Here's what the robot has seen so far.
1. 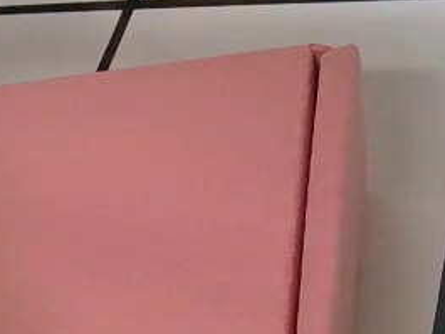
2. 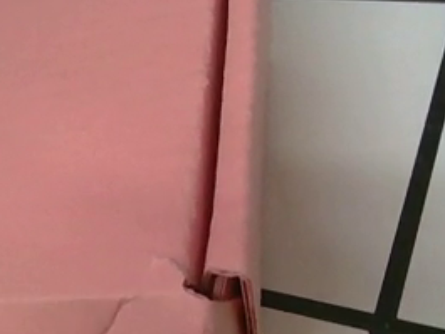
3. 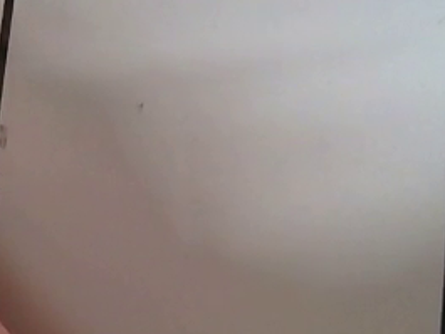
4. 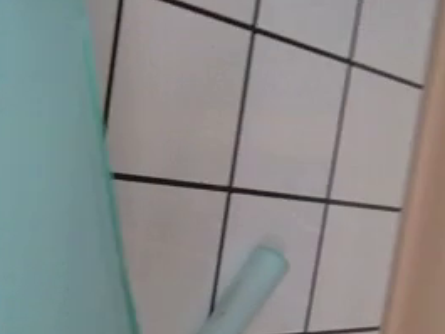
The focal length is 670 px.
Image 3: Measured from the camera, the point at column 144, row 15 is 12.1cm away.
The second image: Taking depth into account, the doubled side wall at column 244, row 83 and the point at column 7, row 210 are 4.0cm apart.
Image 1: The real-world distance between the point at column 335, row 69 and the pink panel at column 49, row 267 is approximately 5.8cm.
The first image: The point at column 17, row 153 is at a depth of 12.4cm.
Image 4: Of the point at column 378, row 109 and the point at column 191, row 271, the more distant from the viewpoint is the point at column 378, row 109.
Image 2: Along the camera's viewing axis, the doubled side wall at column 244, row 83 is 10.3cm out.
